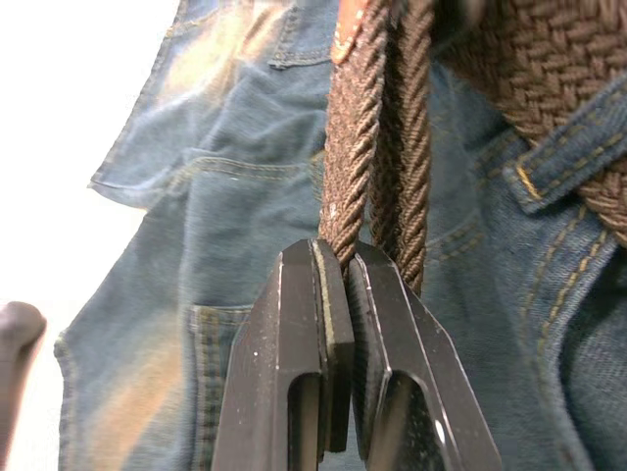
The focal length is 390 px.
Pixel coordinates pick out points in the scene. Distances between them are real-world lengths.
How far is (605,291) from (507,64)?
7.0cm

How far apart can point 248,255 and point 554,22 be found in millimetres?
172

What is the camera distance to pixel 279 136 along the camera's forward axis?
23.9cm

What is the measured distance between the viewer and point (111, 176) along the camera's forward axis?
376mm

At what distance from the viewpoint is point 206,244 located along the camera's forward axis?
0.236 meters

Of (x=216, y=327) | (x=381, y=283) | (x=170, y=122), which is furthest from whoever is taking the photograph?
(x=170, y=122)

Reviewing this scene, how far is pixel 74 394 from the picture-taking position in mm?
314

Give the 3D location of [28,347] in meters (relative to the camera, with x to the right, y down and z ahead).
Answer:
(-0.280, 0.112, 0.385)

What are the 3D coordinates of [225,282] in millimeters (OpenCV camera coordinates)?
(-48, 27, 223)

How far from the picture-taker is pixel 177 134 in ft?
1.124

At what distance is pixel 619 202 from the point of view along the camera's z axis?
0.329 ft

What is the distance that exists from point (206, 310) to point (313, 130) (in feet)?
0.396

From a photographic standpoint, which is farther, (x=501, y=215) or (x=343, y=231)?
(x=501, y=215)

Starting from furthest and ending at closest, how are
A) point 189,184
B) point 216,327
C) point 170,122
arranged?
point 170,122 > point 189,184 > point 216,327

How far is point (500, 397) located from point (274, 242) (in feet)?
0.430

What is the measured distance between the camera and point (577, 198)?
112 millimetres

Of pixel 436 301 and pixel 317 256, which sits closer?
pixel 317 256

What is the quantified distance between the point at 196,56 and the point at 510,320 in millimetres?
365

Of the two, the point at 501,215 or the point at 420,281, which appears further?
the point at 501,215

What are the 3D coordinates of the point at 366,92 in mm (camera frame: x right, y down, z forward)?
(13, -32, 87)

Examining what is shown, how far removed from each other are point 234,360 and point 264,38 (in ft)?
1.020

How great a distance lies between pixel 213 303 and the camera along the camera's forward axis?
222 mm

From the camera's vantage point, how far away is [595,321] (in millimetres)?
108
